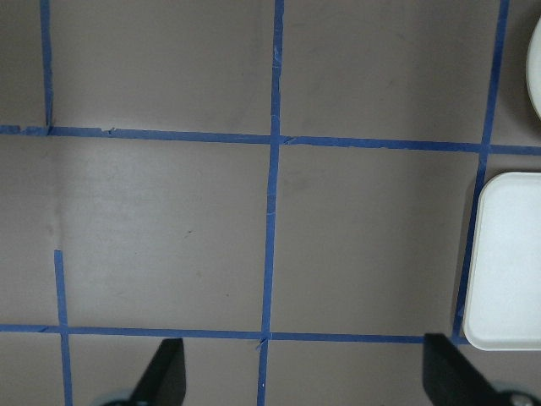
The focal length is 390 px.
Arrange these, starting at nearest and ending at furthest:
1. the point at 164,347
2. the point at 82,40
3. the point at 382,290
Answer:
the point at 164,347
the point at 82,40
the point at 382,290

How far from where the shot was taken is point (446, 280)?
18.82 inches

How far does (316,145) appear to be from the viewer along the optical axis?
17.40 inches

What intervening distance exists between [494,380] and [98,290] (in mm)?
513

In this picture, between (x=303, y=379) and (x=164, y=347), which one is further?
(x=303, y=379)

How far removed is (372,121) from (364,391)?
0.34 metres

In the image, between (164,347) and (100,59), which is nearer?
(164,347)

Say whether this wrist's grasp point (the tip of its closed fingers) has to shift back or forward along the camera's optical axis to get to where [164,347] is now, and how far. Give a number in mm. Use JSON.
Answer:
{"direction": "back", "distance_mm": 23}

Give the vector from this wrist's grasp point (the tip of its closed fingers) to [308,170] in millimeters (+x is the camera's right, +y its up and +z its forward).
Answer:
(29, 95, 288)

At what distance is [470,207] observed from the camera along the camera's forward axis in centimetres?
46.0

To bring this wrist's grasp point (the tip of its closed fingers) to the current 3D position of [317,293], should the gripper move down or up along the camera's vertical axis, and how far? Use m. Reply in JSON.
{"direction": "down", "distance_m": 0.053}

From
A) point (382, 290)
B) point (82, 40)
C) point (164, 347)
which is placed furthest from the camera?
point (382, 290)

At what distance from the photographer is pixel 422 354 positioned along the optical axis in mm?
498

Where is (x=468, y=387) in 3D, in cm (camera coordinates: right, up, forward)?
(5.6, -5.2, 11.1)

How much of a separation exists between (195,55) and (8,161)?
0.792ft

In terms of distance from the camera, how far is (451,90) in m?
0.43

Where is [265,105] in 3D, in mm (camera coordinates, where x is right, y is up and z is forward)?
(-8, 107, 432)

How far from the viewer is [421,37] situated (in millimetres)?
421

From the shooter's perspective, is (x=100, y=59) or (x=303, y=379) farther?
(x=303, y=379)

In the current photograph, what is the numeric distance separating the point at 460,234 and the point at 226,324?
302 mm

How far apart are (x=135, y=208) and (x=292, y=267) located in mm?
196

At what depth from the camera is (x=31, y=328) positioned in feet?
1.57

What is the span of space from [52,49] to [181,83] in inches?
5.47

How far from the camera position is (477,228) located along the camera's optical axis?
462mm

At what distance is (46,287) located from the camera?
0.47 meters

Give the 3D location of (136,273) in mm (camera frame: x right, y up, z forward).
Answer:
(-162, -84, 468)

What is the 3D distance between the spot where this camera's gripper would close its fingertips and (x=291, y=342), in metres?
0.35
